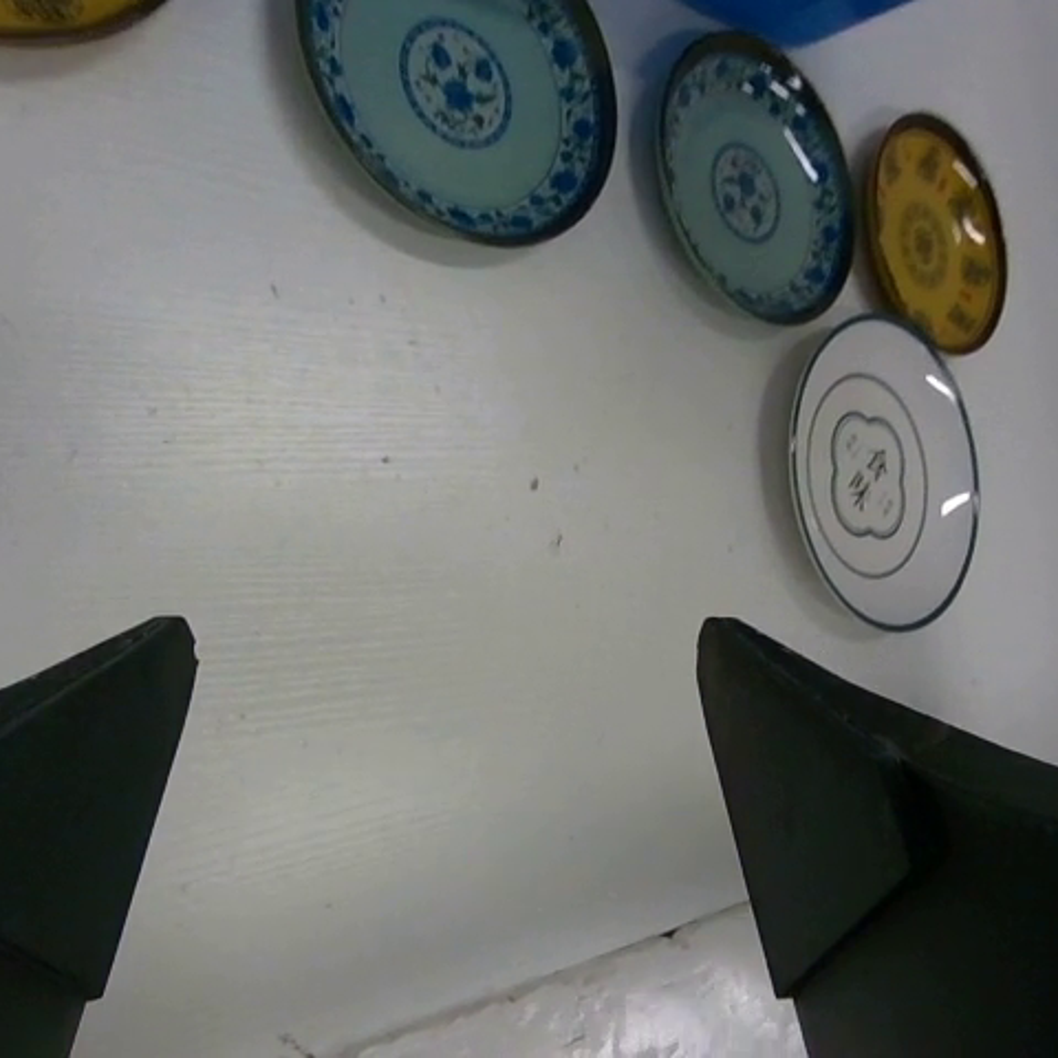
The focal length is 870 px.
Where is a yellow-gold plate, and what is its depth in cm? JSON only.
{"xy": [933, 210], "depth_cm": 54.9}
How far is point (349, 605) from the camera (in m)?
0.319
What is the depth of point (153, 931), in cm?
27.5
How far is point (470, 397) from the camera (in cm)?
35.3
